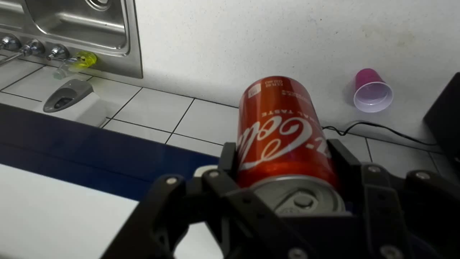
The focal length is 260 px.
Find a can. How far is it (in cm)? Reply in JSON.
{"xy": [281, 144], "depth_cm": 13.8}
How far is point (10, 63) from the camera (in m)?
0.998
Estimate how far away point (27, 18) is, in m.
0.912
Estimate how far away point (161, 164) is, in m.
0.257
